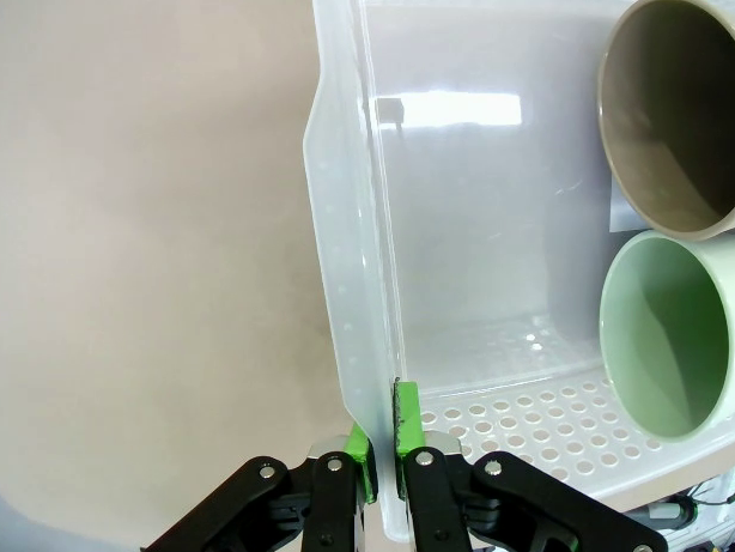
depth at the spot at <262, 372> = 8.5 inches
depth at the spot at <2, 229> = 7.5 inches
depth at the spot at <473, 201> = 7.5 inches
depth at the spot at <630, 331> = 7.2 inches
depth at the spot at <304, 475> = 3.7 inches
